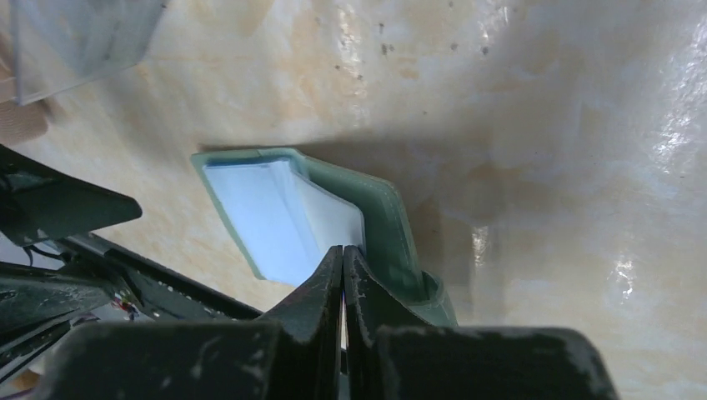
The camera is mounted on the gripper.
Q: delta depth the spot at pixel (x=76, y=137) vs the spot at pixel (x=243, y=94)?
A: Roughly 13.6cm farther from the camera.
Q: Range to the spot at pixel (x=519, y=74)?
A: Looks like 11.0cm.
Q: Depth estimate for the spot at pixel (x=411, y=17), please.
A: That's 11.7cm.
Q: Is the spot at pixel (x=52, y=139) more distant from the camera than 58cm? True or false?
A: false
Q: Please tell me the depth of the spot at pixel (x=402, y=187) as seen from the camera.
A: 15.9cm from the camera.
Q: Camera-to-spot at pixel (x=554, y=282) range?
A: I'd say 14.7cm.
